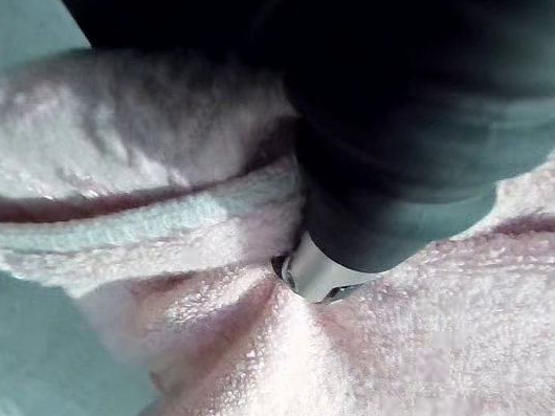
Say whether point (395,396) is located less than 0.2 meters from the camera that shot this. Yes
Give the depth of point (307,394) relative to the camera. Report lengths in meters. ~0.108 meters
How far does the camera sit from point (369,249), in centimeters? ~6.5 centimeters
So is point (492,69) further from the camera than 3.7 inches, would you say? No
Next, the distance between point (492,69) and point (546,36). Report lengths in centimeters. ~0.7 centimeters
